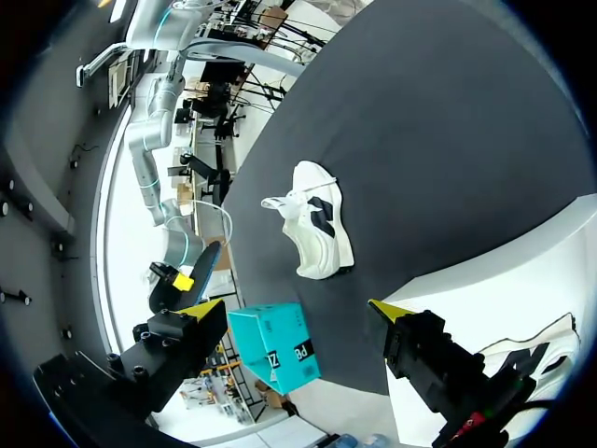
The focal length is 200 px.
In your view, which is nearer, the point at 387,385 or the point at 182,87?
the point at 387,385

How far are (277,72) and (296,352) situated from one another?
2893 millimetres

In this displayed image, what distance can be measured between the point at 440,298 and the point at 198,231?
306.9 centimetres

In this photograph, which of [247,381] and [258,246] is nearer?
[258,246]

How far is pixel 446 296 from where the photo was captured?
15.1 centimetres

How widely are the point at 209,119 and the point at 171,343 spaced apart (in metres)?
4.560

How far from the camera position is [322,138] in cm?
47.5

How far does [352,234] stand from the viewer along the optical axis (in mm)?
428

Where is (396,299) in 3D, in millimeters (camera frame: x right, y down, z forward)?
(125, 88, 212)

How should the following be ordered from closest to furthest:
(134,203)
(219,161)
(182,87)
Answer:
(182,87) < (134,203) < (219,161)

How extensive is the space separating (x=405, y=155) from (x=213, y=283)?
3407 mm

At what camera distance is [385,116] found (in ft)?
1.060

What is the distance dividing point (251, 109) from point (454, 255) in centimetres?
326.0

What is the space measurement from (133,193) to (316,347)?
3.885m

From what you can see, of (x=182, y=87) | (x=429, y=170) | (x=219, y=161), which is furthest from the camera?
(x=219, y=161)

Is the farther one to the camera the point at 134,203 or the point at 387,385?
the point at 134,203

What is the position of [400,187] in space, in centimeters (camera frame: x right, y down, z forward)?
(19.2, -7.7, 32.4)

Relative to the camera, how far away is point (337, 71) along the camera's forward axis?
39.9 centimetres

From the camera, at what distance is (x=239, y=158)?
10.112ft

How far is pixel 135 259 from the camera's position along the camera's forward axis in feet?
7.977

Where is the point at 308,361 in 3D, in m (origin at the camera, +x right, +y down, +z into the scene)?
(0.038, 0.431, 0.535)

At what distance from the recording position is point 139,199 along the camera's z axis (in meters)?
2.724

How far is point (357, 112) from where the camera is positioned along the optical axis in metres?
0.376
